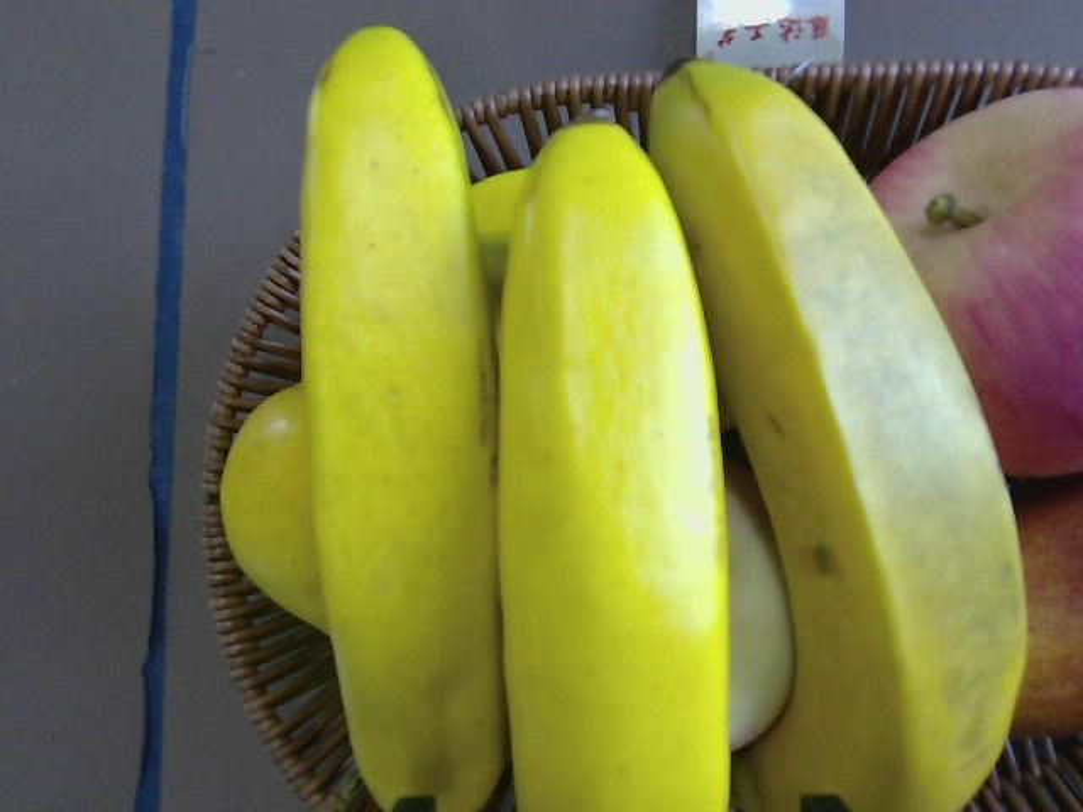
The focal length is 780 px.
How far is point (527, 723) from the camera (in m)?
0.135
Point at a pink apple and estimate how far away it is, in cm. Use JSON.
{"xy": [1002, 269], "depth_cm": 15.0}
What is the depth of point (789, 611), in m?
0.164
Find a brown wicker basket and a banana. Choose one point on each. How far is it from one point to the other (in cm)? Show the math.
Brown wicker basket: at (877, 105), depth ≈ 19.7 cm
Banana: at (606, 528), depth ≈ 12.8 cm
Difference in the image plane ≈ 12.1 cm
Depth difference = 19.7 - 12.8 = 6.9 cm
Straight-line distance = sqrt(difference in the image plane^2 + depth difference^2) = sqrt(12.1^2 + 6.9^2) = 13.9 cm
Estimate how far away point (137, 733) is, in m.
0.277
